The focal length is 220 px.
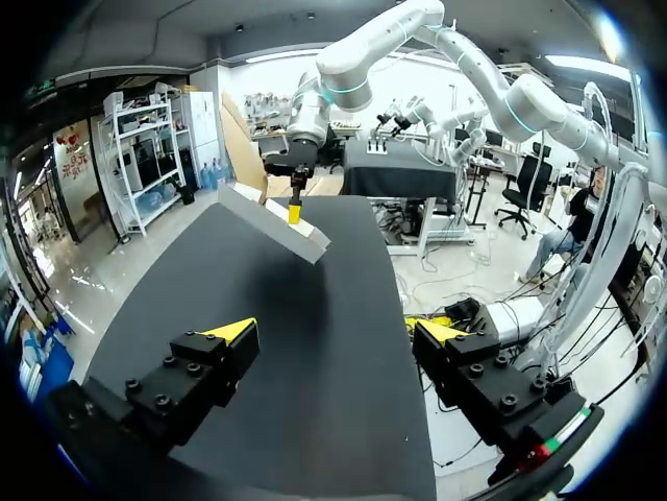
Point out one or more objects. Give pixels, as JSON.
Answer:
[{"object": "box", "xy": [273, 217]}]

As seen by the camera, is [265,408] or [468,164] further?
[468,164]

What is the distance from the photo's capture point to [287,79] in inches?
149.51

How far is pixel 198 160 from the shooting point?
3.25m

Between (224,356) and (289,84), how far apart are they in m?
5.31

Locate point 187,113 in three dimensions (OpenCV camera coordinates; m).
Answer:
(-2.668, -2.359, 2.754)

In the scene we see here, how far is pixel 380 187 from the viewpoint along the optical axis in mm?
1307

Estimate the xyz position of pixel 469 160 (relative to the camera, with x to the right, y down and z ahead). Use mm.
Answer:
(1265, -797, 1694)

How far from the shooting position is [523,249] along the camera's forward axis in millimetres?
1807

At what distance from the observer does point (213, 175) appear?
129.83 inches

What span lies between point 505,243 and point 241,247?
2.53m

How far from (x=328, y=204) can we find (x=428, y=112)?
99.1 cm

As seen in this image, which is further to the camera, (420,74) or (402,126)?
(420,74)

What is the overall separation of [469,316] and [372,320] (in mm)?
1120

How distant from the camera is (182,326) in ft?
1.13

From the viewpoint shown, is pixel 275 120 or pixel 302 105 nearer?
pixel 302 105

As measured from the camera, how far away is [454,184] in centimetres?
129.0

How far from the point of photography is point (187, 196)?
2.90m
